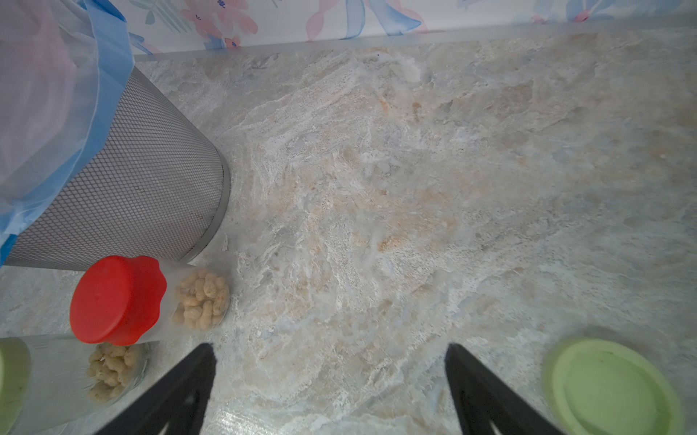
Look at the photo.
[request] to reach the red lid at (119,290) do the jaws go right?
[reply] Nope
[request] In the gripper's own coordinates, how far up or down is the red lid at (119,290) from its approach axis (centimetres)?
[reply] 4.9cm down
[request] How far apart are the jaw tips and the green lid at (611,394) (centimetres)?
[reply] 26.2cm
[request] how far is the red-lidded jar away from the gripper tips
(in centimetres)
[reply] 19.0cm
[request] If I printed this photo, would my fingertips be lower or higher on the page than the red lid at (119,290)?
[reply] Lower
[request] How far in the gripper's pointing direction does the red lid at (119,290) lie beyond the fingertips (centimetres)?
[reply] 8.7cm
